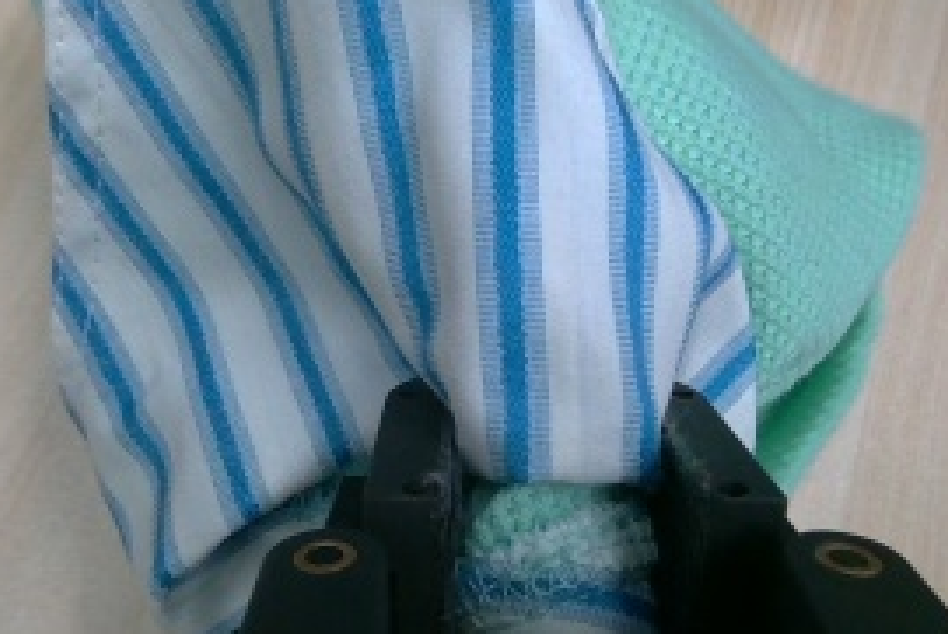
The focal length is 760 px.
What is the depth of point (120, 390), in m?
0.098
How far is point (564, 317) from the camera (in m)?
0.082
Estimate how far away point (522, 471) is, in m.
0.087
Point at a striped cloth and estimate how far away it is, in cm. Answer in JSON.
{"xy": [376, 204], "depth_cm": 8.4}
